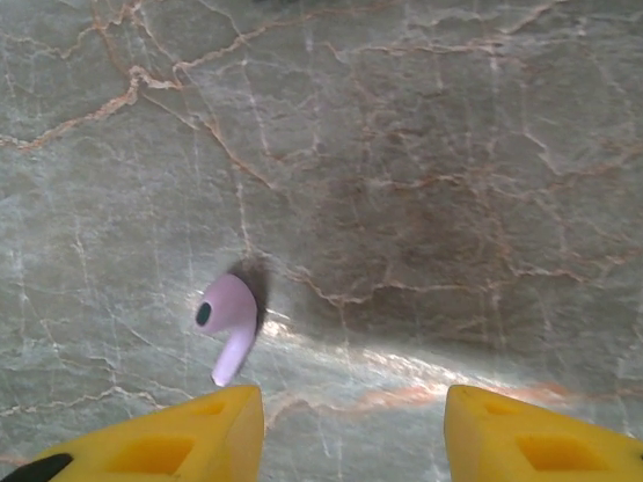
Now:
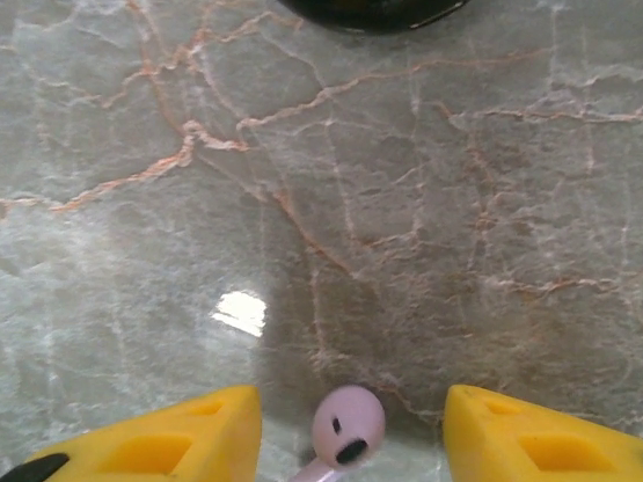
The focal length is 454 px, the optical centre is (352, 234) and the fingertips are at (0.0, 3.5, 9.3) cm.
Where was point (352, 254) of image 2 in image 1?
[268, 168]
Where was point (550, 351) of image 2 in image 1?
[423, 236]
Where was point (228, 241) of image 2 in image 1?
[170, 164]
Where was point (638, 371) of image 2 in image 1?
[488, 246]
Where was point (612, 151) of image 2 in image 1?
[454, 74]
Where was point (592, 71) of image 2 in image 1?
[435, 14]
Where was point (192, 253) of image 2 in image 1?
[141, 177]
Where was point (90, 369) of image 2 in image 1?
[58, 287]
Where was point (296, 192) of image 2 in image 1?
[222, 120]
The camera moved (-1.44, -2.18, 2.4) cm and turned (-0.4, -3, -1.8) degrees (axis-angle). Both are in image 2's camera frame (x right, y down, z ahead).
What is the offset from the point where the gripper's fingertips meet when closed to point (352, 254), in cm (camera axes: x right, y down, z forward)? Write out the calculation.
In image 1: (268, 168)
Lens distortion: small
With the camera's turn undone = (268, 168) rotated by (0.4, 3, 1.8) degrees = (294, 163)
Shift in y = 163 - 254 = -91 px
Pixels from centre = 163 - 234 = -71 px
Depth = (focal length * move down - pixels from centre * move ahead) / shift = (454 * (-2.18) - (-71) * 2.4) / (-91) = (-989.72 - (-170.4)) / (-91) = -819.32 / (-91) = 9.0 cm
Right of the camera = (x - centre x) * depth / focal length = (352 - 352) * 9.0 / 454 = 0.0 cm
Down from the camera = (y - centre y) * depth / focal length = (254 - 234) * 9.0 / 454 = 0.4 cm
Offset = (right, down, depth) - fingertips = (0.0, 0.4, 9.0) - (0.0, 3.5, 9.3) = (0.0, -3.1, -0.3) cm
Would the fingertips close on that exact spot? no
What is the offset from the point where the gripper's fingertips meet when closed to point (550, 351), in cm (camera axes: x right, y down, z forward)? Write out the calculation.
In image 1: (423, 236)
Lens distortion: small
With the camera's turn undone = (423, 236) rotated by (0.4, 3, 1.8) degrees = (448, 235)
Shift in y = 235 - 351 = -116 px
Pixels from centre = 235 - 234 = 1 px
Depth = (focal length * move down - pixels from centre * move ahead) / shift = (454 * (-2.18) - 1 * 2.4) / (-116) = (-989.72 - 2.4) / (-116) = -992.12 / (-116) = 8.6 cm
Right of the camera = (x - centre x) * depth / focal length = (550 - 352) * 8.6 / 454 = 3.8 cm
Down from the camera = (y - centre y) * depth / focal length = (351 - 234) * 8.6 / 454 = 2.2 cm
Offset = (right, down, depth) - fingertips = (3.8, 2.2, 8.6) - (0.0, 3.5, 9.3) = (3.8, -1.3, -0.7) cm
Would the fingertips close on that exact spot? maybe
